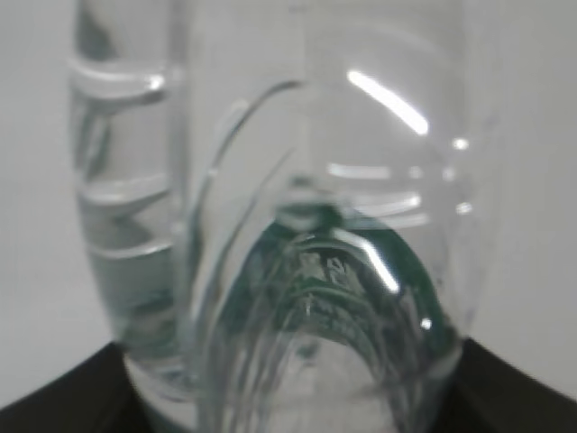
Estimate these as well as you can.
<question>Is it the point at x=466, y=378 or the point at x=13, y=13 that's closer to the camera?</question>
<answer>the point at x=466, y=378</answer>
<question>Is it the point at x=10, y=336 or the point at x=526, y=391 that's closer to the camera?</question>
<answer>the point at x=526, y=391</answer>
<question>Is it the point at x=96, y=385 or the point at x=48, y=67 that's closer to the camera?</question>
<answer>the point at x=96, y=385</answer>
<question>If I'm looking through this camera, how far away is the point at x=512, y=418 (m)?</question>
<answer>It's roughly 0.060 metres from the lens.</answer>
<question>How much distance lies between the point at x=526, y=391 and the point at x=512, y=418, point to point (m)?</question>
<answer>It's about 0.011 metres.</answer>
